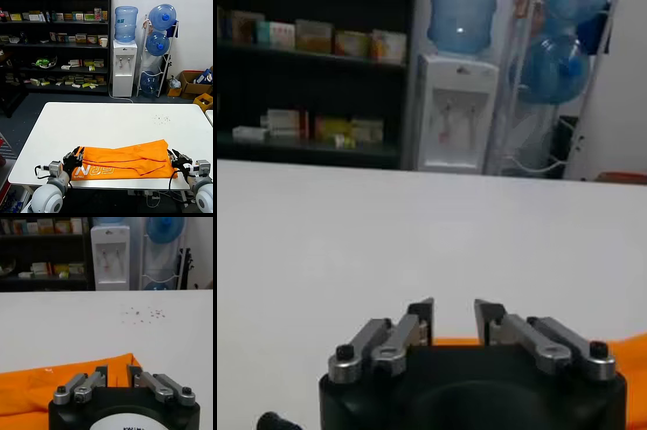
Query: camera to the spot at pixel <420, 80> distance pls
[cm]
Result: That's 162 cm.
Query: Looking at this photo, what's the depth of the spot at pixel <356, 248>? [cm]
Result: Roughly 44 cm.
Query: Which one is more in the foreground, the spot at pixel <521, 121> or the spot at pixel <489, 298>?
Result: Pretty sure it's the spot at pixel <489, 298>.
Query: Need depth of the spot at pixel <374, 158> from the camera. [cm]
Result: Somewhere near 169 cm.
Query: How do the spot at pixel <537, 187> and the spot at pixel <542, 134> compare, which is closer to the camera?
Result: the spot at pixel <537, 187>
Query: What's the 3D distance the spot at pixel <356, 248> to the spot at pixel <537, 187>? [cm]
Result: Estimated: 36 cm.
